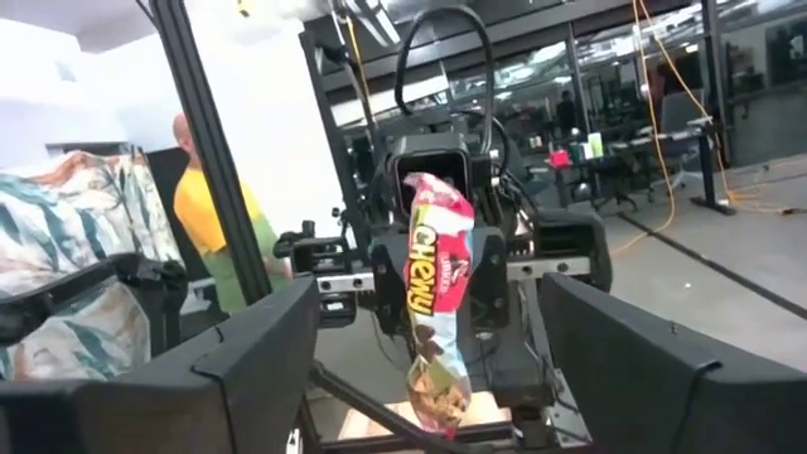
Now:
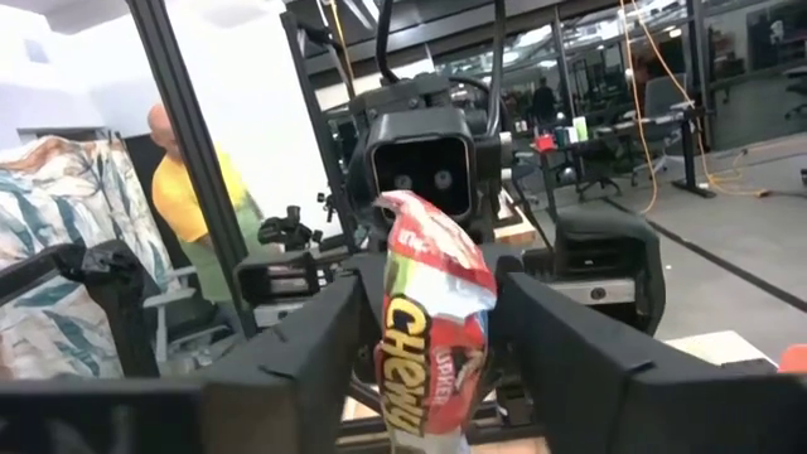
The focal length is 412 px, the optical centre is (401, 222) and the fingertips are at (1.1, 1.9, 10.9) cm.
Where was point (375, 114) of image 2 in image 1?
[392, 139]
